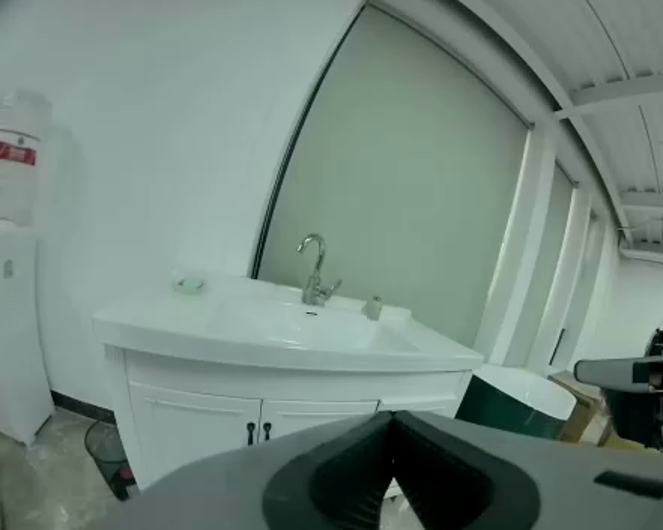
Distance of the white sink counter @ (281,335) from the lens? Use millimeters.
778mm
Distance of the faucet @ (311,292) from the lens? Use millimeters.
858mm
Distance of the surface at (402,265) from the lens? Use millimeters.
1178mm
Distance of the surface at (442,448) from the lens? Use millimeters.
52mm
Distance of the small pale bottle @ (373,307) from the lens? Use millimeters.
915mm
